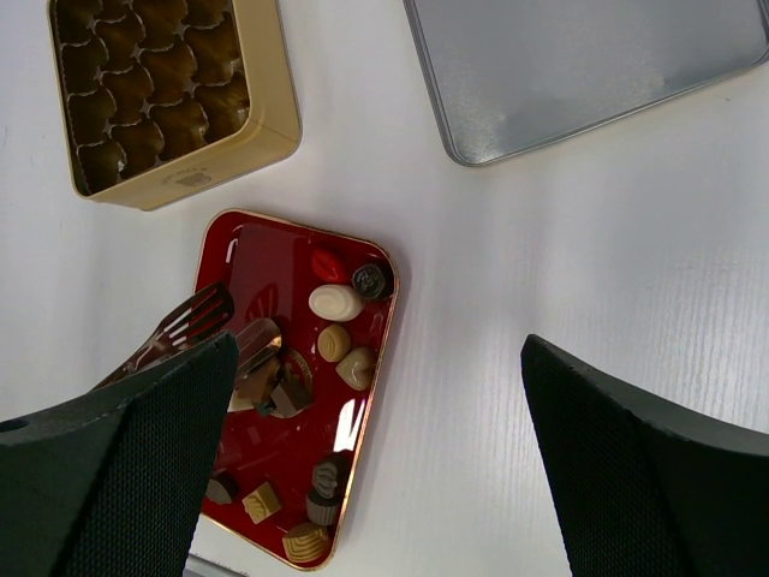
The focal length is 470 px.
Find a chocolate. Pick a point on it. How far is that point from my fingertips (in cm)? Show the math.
Where the fingertips would meet: at (377, 345), depth ≈ 14.9 cm
Chocolate: at (222, 487), depth ≈ 36.4 cm
Ahead = object depth - fingertip depth = 36.4 - 14.9 = 21.5 cm
Right of the fingertips ≈ -12.5 cm
Down from the fingertips ≈ 13.7 cm
Distance = √(ahead² + right² + down²) = √(21.5² + (-12.5)² + 13.7²) = 28.4 cm
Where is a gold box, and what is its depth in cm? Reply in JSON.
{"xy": [89, 29], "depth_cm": 37.3}
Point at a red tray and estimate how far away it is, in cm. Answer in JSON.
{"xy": [257, 253], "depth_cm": 36.6}
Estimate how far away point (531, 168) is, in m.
0.291
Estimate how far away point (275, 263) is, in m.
0.360
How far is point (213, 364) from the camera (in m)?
0.130
